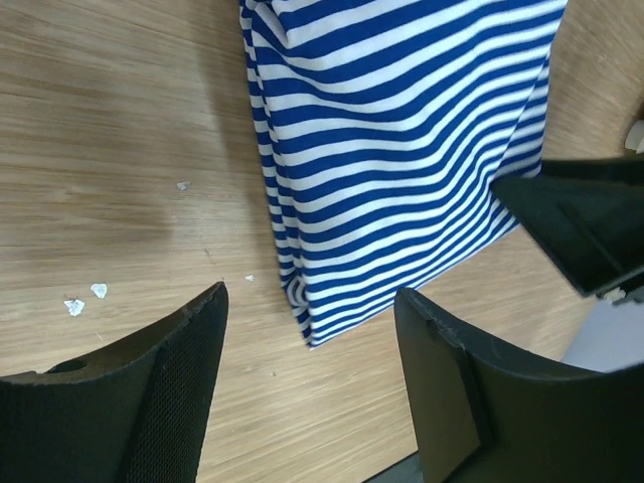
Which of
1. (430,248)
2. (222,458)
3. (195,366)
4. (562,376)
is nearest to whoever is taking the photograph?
(562,376)

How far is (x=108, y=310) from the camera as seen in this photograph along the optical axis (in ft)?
0.517

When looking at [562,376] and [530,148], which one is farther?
[530,148]

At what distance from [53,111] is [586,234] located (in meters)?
0.249

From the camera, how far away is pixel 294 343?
0.779 feet

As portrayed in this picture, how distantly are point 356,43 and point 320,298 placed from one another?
11.1cm

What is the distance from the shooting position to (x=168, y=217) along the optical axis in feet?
0.509

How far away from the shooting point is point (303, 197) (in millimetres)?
159

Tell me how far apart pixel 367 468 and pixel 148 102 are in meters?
0.400

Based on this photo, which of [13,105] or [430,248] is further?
[430,248]

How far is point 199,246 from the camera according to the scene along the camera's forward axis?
16.9 centimetres

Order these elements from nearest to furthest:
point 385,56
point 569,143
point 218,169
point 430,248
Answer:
1. point 385,56
2. point 218,169
3. point 430,248
4. point 569,143

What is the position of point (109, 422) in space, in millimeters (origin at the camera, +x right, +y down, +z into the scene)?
(-34, 28, 62)

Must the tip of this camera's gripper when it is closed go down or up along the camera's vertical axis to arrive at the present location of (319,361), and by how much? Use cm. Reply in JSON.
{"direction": "down", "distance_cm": 6.0}

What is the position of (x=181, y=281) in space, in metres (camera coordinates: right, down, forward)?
(-0.062, 0.016, 0.172)

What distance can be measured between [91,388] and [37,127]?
0.098 m

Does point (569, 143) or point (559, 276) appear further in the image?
point (559, 276)

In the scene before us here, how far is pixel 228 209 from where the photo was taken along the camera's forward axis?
0.169 m

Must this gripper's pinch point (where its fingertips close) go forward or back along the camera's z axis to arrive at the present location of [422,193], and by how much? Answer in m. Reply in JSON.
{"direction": "forward", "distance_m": 0.042}

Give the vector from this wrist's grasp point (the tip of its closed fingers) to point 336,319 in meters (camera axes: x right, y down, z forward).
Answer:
(0.010, 0.021, 0.058)

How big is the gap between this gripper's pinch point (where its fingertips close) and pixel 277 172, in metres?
0.053

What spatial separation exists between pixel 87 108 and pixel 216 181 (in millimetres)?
52

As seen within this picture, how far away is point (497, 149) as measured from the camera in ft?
0.702

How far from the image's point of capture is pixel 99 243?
0.144m

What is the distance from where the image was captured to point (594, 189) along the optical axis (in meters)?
0.207

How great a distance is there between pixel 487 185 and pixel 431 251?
0.052 meters

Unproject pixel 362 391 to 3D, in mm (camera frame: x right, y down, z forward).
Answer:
(32, 120, 319)
